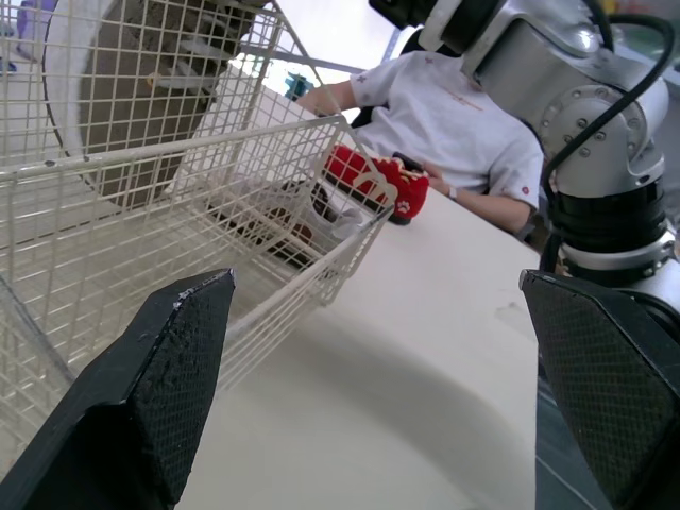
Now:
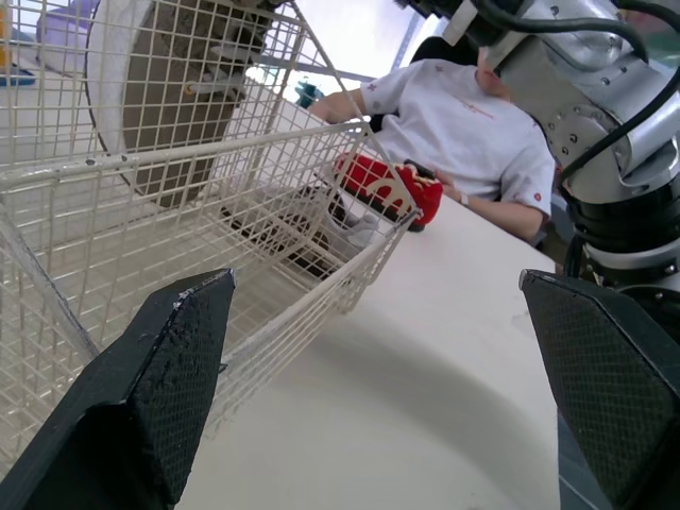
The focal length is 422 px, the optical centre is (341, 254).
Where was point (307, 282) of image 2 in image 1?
[287, 274]
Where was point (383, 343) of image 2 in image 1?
[361, 339]
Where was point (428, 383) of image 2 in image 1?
[406, 379]
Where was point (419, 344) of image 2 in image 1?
[398, 340]
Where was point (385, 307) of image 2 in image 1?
[364, 302]
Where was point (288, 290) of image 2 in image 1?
[267, 283]
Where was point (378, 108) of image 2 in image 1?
[368, 101]
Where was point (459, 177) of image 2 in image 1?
[448, 170]
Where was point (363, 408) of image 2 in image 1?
[338, 405]
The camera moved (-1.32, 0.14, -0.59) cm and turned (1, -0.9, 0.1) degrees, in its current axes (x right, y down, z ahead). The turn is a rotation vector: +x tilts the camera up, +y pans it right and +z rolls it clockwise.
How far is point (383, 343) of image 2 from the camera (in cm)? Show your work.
In image 1: (361, 339)
Lens distortion: small
Corrected for the turn = (361, 339) rotated by (-1, 0.9, -0.1) degrees = (368, 347)
Parallax in x = 368 - 383 = -15 px
Pixels from centre = 368 - 341 = 27 px
Depth = (focal length × move right - pixels from centre × move ahead) / parallax = (422 × (-1.32) - 27 × (-0.59)) / (-15) = (-557.04 - (-15.93)) / (-15) = -541.11 / (-15) = 36.1 cm
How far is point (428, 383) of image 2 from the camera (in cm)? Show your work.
In image 1: (406, 379)
Lens distortion: small
Corrected for the turn = (406, 379) rotated by (-1, 0.9, -0.1) degrees = (413, 387)
Parallax in x = 413 - 428 = -15 px
Pixels from centre = 413 - 341 = 72 px
Depth = (focal length × move right - pixels from centre × move ahead) / parallax = (422 × (-1.32) - 72 × (-0.59)) / (-15) = (-557.04 - (-42.48)) / (-15) = -514.56 / (-15) = 34.3 cm
